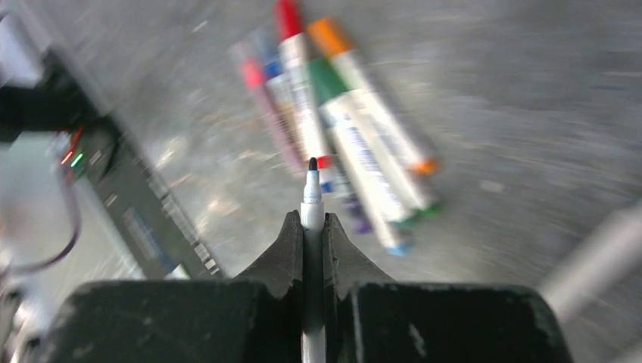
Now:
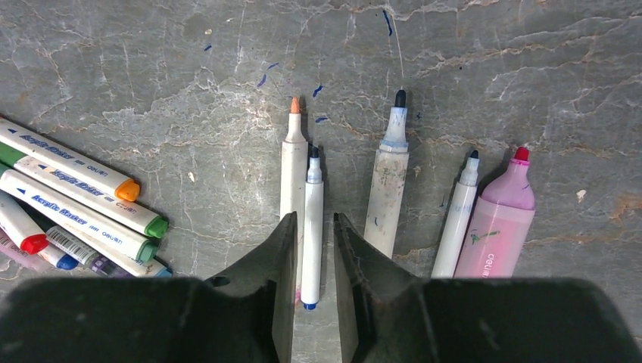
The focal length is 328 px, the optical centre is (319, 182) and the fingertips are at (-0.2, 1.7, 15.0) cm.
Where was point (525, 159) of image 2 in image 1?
out of view
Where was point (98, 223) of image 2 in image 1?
[385, 177]
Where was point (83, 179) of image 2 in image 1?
[397, 136]
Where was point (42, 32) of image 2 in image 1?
out of view
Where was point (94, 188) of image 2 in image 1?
[397, 146]
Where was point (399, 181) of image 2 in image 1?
out of view
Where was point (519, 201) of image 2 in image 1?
out of view
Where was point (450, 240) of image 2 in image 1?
out of view
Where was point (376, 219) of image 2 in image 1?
out of view
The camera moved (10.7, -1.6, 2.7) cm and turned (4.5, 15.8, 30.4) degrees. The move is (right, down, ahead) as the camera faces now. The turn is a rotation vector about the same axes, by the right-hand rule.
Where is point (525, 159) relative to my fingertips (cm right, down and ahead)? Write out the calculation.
Same point in image 1: out of view, so can't triangulate
Depth: about 13.8 cm
Right of the camera = (x - centre x) * depth / focal length = (525 - 319) * 13.8 / 328 = 8.7 cm
Down from the camera = (y - centre y) * depth / focal length = (159 - 182) * 13.8 / 328 = -1.0 cm
Offset = (right, down, depth) - fingertips = (8.7, -1.0, 13.8) - (-0.2, 1.7, 15.0) = (8.9, -2.7, -1.2) cm
Between the fingers? no
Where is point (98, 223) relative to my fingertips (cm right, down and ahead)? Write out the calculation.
Same point in image 1: (385, 177)
Lens distortion: small
Corrected for the turn = (385, 177) rotated by (-4.5, -15.8, -30.4) degrees = (293, 193)
Disparity in x = 293 - 98 = 195 px
Pixels from centre = 293 - 319 = -26 px
Depth = (focal length * move right - pixels from centre * move ahead) / disparity = (328 * 10.7 - (-26) * 2.7) / 195 = (3509.6 - (-70.2)) / 195 = 3579.8 / 195 = 18.4 cm
Right of the camera = (x - centre x) * depth / focal length = (98 - 319) * 18.4 / 328 = -12.4 cm
Down from the camera = (y - centre y) * depth / focal length = (223 - 182) * 18.4 / 328 = 2.3 cm
Offset = (right, down, depth) - fingertips = (-12.4, 2.3, 18.4) - (-0.2, 1.7, 15.0) = (-12.2, 0.6, 3.4) cm
Between the fingers? no
